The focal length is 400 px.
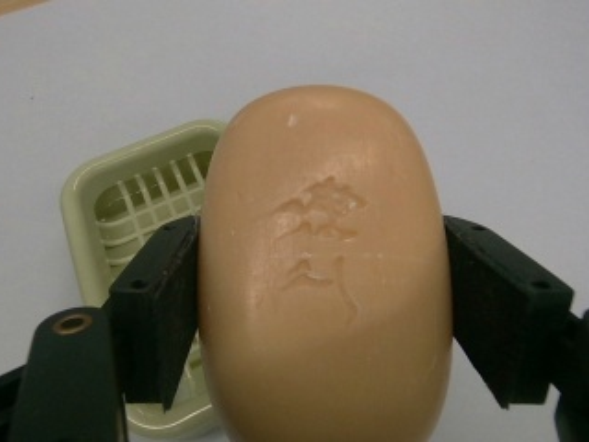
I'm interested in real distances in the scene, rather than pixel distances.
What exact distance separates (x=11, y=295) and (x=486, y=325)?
198mm

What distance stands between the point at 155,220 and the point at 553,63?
248 millimetres

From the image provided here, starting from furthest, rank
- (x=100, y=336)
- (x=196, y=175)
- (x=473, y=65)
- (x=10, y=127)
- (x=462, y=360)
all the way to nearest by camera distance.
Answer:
1. (x=473, y=65)
2. (x=10, y=127)
3. (x=196, y=175)
4. (x=462, y=360)
5. (x=100, y=336)

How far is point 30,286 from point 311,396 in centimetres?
17.0

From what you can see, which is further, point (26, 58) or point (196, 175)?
point (26, 58)

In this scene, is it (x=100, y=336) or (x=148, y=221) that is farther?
(x=148, y=221)

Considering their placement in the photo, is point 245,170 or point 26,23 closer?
point 245,170

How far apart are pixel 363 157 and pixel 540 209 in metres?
0.16

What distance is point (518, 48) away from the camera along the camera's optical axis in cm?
25.2

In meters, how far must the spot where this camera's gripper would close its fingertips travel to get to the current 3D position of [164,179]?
0.10

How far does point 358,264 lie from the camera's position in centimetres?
7.4

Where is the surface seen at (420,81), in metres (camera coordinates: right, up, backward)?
(0.074, 0.082, -0.239)

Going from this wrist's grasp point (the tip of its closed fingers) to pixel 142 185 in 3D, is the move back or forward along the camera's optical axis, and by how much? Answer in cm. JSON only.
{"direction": "forward", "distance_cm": 7.2}

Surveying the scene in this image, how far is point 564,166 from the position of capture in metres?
0.21

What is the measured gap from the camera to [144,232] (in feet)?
0.58

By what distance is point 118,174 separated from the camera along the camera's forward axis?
7.06 inches

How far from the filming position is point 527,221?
199 millimetres

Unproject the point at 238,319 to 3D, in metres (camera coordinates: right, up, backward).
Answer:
(-0.010, -0.018, -0.073)

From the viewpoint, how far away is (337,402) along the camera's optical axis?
2.74 inches

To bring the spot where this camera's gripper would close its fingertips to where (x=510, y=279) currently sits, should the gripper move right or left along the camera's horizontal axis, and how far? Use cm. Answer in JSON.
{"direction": "right", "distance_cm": 3.3}

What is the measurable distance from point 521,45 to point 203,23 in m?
0.20

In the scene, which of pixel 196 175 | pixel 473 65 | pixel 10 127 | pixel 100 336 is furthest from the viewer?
pixel 473 65

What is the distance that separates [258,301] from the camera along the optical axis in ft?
0.24

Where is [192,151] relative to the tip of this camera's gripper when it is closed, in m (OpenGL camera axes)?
(-0.053, 0.040, -0.074)

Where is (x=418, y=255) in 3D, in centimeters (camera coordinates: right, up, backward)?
(2.4, -0.7, -7.8)

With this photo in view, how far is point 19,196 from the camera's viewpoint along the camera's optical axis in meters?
0.20
